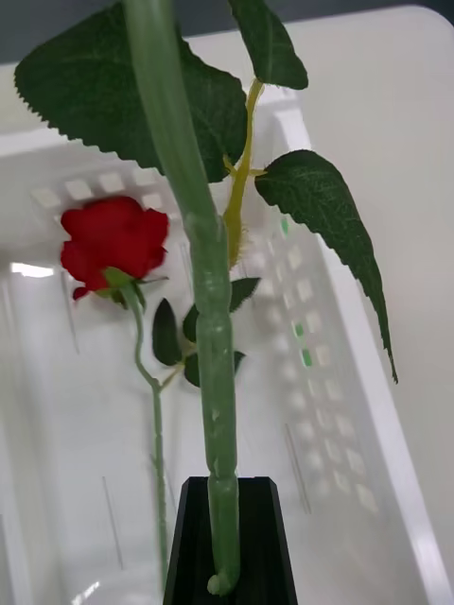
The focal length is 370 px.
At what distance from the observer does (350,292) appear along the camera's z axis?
0.231m

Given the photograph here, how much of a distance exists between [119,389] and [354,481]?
194 mm

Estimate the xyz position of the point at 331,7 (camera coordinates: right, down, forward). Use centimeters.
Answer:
(11.6, -31.6, 39.0)

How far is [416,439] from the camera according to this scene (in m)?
0.317

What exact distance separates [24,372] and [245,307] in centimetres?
19.4

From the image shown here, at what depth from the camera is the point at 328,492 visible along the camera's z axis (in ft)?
0.994

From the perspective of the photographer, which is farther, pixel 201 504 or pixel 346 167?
pixel 346 167

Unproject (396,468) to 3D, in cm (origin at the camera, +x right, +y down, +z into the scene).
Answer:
(10.2, 9.6, 21.6)

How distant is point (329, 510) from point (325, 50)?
1.446ft

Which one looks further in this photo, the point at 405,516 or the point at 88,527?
the point at 88,527

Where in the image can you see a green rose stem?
(199, 284)

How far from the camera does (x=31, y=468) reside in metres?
0.292

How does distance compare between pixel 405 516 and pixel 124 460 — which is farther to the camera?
pixel 124 460

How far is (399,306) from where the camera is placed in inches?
13.30

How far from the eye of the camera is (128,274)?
26.8 cm

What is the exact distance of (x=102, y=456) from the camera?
0.302 metres

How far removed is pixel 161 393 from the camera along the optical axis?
0.312 metres

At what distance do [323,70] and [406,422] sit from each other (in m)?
0.352
